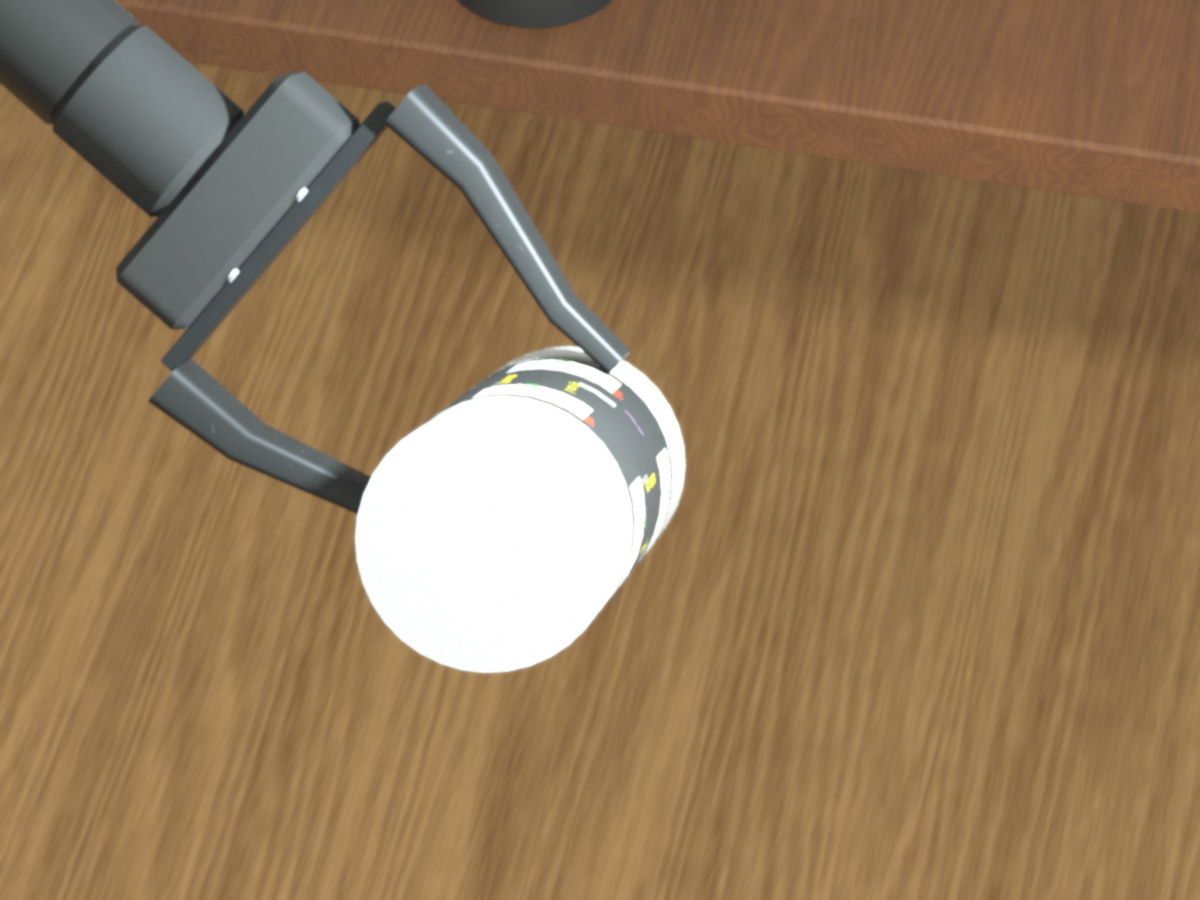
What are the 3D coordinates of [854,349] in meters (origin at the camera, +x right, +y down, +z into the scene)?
(0.158, -0.062, 3.143)

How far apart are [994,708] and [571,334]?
1382 millimetres

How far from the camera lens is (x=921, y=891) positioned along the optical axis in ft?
9.337

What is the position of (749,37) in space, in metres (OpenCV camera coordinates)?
(0.062, -0.170, 2.084)

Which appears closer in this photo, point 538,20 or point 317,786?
point 538,20

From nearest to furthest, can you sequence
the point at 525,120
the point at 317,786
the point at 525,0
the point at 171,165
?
the point at 171,165
the point at 525,0
the point at 317,786
the point at 525,120

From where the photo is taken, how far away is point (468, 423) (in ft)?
4.781

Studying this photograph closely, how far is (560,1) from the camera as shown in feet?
6.802

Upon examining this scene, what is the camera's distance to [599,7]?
208.8 centimetres

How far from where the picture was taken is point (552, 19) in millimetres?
2079

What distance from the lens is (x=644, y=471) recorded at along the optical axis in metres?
1.538

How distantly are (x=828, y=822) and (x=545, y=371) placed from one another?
1345 mm

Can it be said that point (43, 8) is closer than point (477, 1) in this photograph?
Yes

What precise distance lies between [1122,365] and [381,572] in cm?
171.5

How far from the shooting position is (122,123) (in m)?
1.590

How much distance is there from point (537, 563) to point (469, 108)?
6.086 feet

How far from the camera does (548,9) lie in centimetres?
207.5
